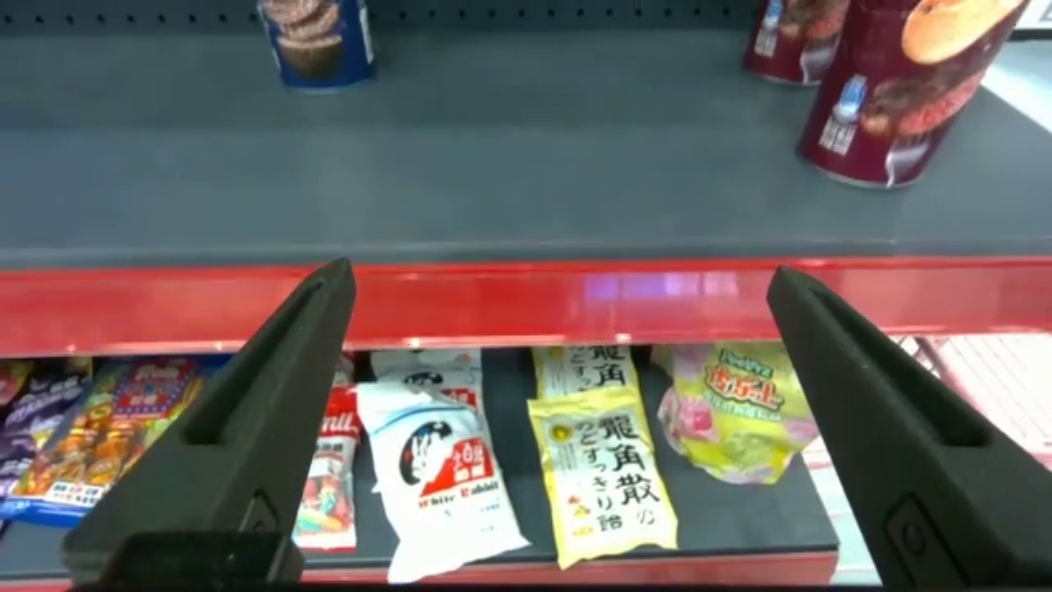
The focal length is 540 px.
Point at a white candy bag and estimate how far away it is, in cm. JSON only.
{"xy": [439, 482], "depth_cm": 54.5}
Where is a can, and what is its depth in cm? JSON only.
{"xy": [918, 50], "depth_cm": 23.7}
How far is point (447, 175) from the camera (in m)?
0.288
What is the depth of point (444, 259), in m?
0.243
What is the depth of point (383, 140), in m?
0.317
